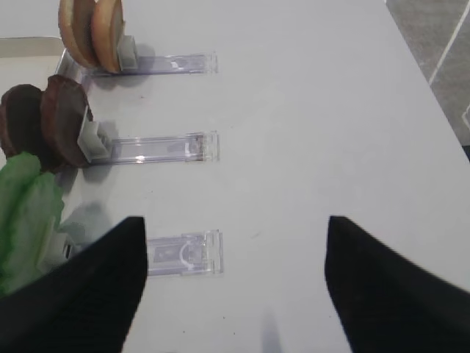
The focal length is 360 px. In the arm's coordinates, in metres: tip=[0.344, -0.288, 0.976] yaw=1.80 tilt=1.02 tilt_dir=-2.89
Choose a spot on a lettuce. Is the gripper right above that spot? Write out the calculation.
Lettuce: at (26, 213)
Spot straight below the gripper: (242, 344)
Gap right in the picture ≈ -0.126 m
Gap up in the picture ≈ 0.053 m
Picture right, in the arm's axes = (cos(yaw), sin(yaw)) = (cos(1.80), sin(1.80)) = (-0.227, 0.974)
Picture up, in the arm's axes = (-sin(yaw), cos(yaw)) = (-0.974, -0.227)
Move = gap right · picture right + gap up · picture up = -0.126 · (-0.227, 0.974) + 0.053 · (-0.974, -0.227) = (-0.023, -0.135) m
Goal = tip + move = (0.344, -0.288) + (-0.023, -0.135) = (0.321, -0.423) m
Distance to move = √((-0.023)² + (-0.135)²) = 0.137 m
Lined up (within 0.02 m)? 0.137 ≥ 0.02, so no
